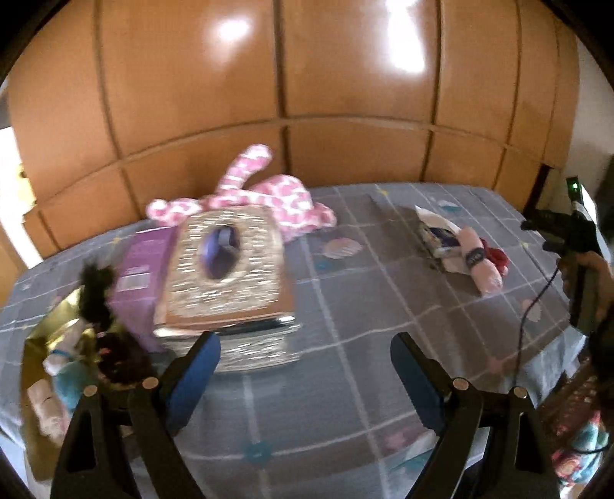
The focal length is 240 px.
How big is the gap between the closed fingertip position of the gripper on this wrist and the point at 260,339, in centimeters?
6.2

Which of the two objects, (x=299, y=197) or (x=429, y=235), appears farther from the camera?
(x=429, y=235)

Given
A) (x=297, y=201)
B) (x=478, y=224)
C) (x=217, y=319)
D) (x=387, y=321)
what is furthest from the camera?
(x=478, y=224)

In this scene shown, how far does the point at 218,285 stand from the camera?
0.18 metres

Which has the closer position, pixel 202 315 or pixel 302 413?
pixel 202 315

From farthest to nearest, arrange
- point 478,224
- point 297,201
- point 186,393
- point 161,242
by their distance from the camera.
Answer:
point 478,224, point 297,201, point 161,242, point 186,393

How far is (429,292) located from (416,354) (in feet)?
0.85

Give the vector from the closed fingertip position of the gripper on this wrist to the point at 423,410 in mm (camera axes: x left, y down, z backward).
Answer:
(-44, 18, 63)

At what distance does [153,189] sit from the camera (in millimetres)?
453

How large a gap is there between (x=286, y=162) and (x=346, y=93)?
0.21 m

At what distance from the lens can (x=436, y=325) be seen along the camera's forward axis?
266 mm

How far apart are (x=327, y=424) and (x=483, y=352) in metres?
0.22

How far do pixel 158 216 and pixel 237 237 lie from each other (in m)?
0.17

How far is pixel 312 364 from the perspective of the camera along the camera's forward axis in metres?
0.24

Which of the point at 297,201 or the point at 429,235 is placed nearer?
the point at 297,201

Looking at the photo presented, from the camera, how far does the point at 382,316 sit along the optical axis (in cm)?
28.0

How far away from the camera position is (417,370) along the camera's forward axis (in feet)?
0.26

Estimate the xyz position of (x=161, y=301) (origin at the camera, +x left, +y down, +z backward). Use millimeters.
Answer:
(122, 28, -173)

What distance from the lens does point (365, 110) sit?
17.08 inches

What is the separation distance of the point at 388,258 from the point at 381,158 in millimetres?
317

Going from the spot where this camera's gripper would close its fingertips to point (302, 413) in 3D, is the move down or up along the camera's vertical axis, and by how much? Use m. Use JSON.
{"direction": "down", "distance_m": 0.107}

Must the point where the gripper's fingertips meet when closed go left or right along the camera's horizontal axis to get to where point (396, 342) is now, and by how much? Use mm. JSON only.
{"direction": "right", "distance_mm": 43}

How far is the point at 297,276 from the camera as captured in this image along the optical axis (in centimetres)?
33.3

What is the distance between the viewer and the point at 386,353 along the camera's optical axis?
0.24 metres

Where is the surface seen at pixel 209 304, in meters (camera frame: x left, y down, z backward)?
(0.073, 0.028, -0.169)

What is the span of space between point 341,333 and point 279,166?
15.69 inches

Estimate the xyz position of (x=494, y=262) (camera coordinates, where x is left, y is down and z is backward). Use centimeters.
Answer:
(-32.7, -1.0, -30.9)
